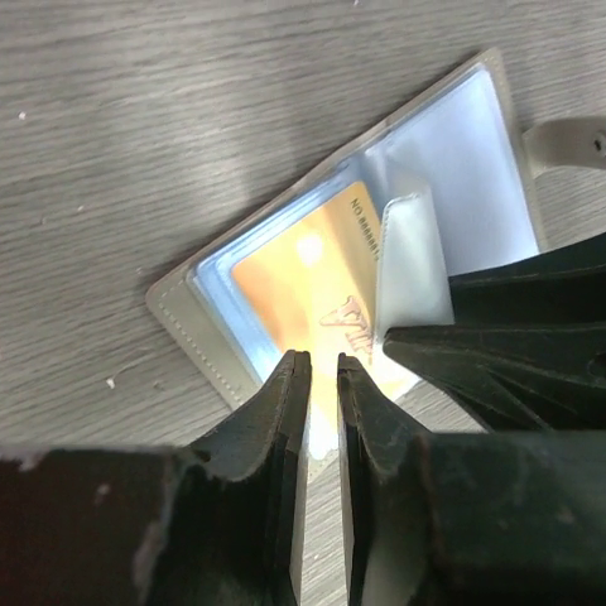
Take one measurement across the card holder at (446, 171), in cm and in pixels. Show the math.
True size ~ 6.7 cm
Edges: (337, 152), (451, 309)
Apparent size = sqrt((451 - 337)**2 + (309 - 152)**2) = 194 px
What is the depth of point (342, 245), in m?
0.173
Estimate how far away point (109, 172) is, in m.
0.137
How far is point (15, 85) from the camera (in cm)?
12.2
